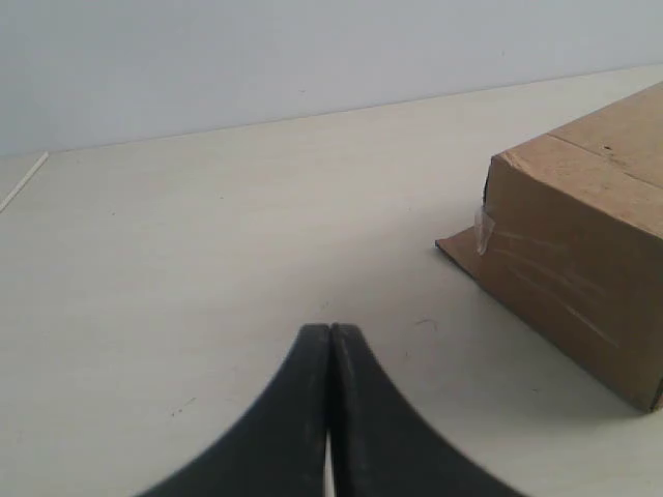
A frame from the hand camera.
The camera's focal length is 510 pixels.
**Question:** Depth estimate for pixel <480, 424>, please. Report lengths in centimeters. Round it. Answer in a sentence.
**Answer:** Pixel <480, 424> sits 28cm from the camera.

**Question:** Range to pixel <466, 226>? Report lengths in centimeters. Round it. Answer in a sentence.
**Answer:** In this image, the depth of pixel <466, 226> is roughly 42cm.

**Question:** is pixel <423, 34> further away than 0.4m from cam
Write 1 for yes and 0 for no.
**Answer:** 1

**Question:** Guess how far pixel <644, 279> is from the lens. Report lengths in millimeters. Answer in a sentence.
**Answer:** Pixel <644, 279> has a depth from the camera of 239mm.

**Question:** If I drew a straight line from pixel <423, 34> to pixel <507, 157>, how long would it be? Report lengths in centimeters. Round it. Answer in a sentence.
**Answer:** Taking depth into account, pixel <423, 34> and pixel <507, 157> are 35cm apart.

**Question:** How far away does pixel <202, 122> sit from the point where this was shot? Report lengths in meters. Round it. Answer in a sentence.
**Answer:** Pixel <202, 122> sits 0.64m from the camera.

